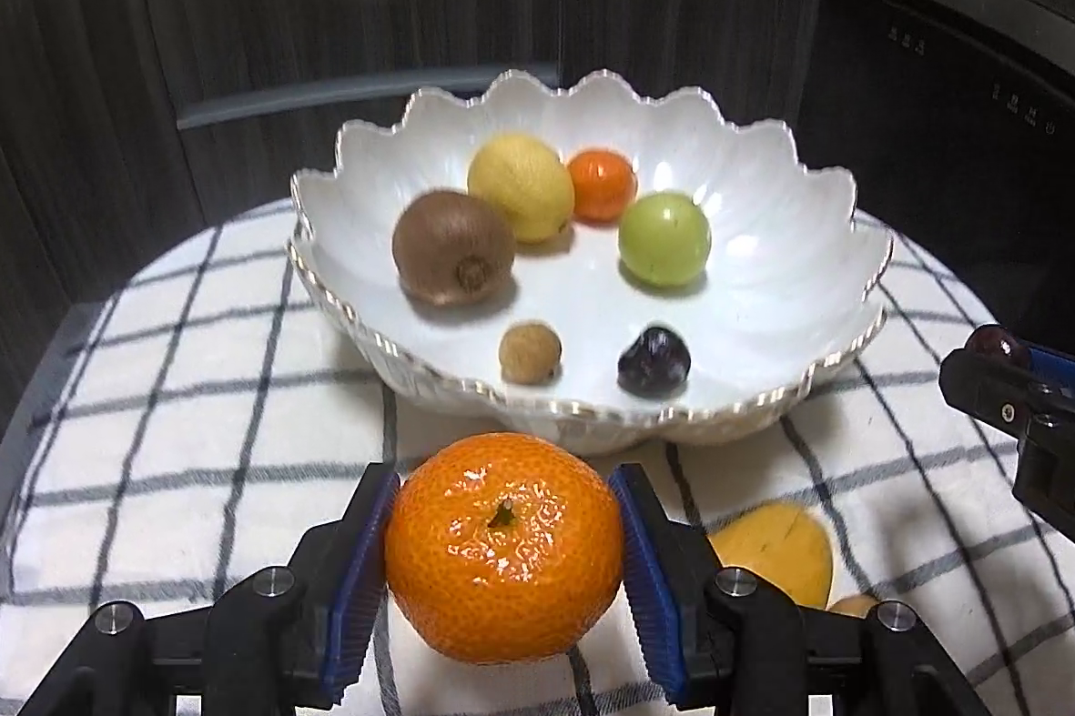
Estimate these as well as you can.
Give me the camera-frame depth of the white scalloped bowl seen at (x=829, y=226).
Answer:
25.6 cm.
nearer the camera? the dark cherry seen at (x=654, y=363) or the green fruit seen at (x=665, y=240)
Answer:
The dark cherry.
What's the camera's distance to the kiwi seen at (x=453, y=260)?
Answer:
24.5 cm.
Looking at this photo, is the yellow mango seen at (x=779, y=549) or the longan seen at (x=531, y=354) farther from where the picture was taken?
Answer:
The longan.
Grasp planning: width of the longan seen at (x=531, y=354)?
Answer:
2.5 cm.
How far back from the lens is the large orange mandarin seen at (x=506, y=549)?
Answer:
8.9 cm.
